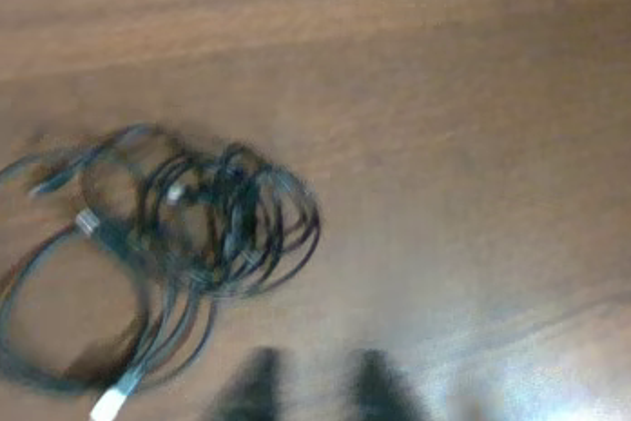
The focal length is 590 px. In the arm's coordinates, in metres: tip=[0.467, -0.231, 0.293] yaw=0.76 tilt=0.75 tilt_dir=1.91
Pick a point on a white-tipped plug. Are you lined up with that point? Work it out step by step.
White-tipped plug: pixel (109, 403)
Where the gripper would land if it went straight down: (161, 317)
Gap right in the image ≈ -0.027 m
Gap up in the image ≈ -0.050 m
Image right, in the arm's axes = (cos(yaw), sin(yaw)) = (cos(0.76), sin(0.76)) = (0.725, 0.689)
Image up, in the arm's axes = (-sin(yaw), cos(yaw)) = (-0.689, 0.725)
Move = gap right × image right + gap up × image up = -0.027 × (0.725, 0.689) + (-0.050) × (-0.689, 0.725) = (0.015, -0.055) m
Goal = tip + move = (0.467, -0.231) + (0.015, -0.055) = (0.482, -0.286) m
Distance to move = √(0.015² + (-0.055)²) = 0.057 m
Lined up (within 0.02 m)? 0.057 ≥ 0.02, so no
